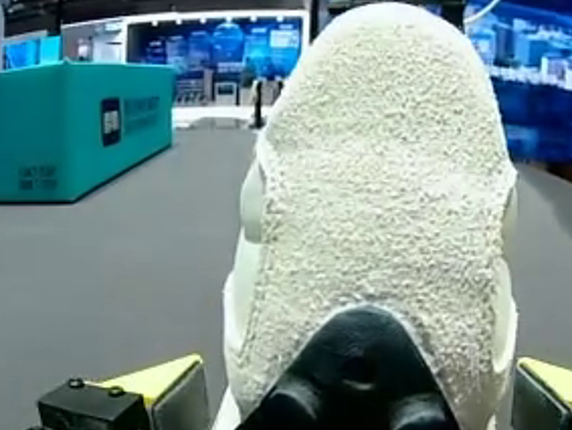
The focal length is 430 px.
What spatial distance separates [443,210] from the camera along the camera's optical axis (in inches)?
2.60

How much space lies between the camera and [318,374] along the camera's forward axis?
0.212 feet

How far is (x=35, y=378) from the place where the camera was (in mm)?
155

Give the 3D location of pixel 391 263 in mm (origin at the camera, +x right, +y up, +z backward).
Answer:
(17, -8, -66)

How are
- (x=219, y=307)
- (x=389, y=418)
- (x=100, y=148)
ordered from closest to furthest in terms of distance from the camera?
(x=389, y=418), (x=219, y=307), (x=100, y=148)

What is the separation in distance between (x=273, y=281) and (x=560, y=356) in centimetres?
16.1

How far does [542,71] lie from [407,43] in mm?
2803

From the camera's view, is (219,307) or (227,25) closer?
(219,307)

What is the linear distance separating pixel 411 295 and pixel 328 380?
19 millimetres

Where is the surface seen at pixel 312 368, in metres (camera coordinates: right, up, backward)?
(0.003, -0.024, -0.065)

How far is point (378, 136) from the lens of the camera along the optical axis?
6.9cm

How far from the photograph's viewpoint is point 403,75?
68mm

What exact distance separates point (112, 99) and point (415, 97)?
0.490 metres

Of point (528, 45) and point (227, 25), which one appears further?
point (227, 25)

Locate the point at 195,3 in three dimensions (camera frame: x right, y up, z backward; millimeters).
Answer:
(-1313, 2732, -5070)

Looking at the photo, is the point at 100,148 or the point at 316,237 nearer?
the point at 316,237

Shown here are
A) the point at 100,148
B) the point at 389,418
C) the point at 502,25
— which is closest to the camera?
the point at 389,418

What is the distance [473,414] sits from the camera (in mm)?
72

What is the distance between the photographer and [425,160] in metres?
0.067

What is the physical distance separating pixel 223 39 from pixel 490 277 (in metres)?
5.928

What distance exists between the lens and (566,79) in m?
2.223

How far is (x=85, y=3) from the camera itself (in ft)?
15.928

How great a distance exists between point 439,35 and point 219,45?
5913mm
